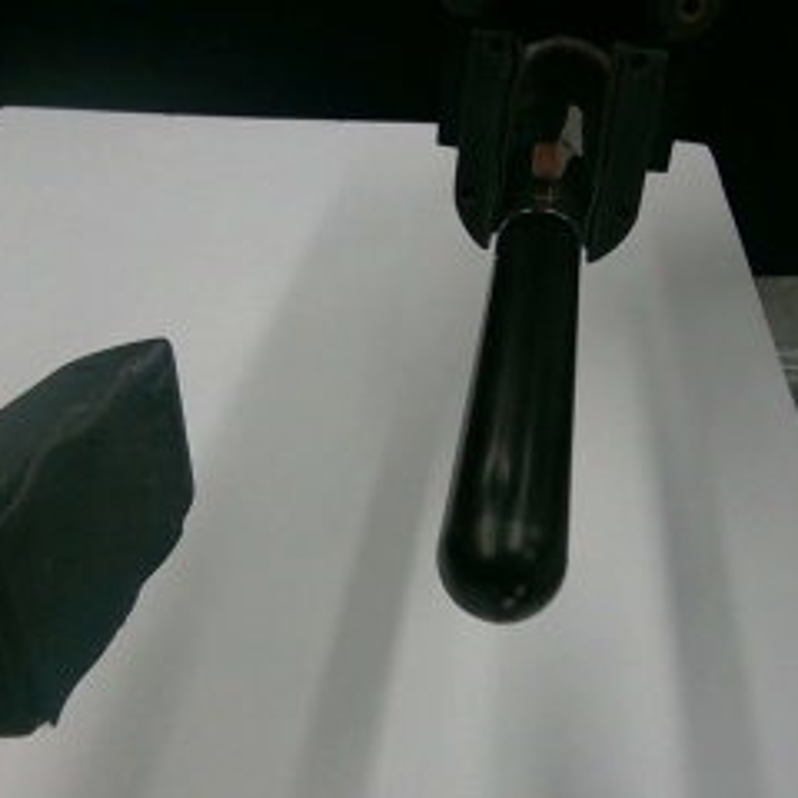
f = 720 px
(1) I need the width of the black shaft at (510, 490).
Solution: 1.5 cm
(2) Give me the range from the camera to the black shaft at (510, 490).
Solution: 9.6 cm
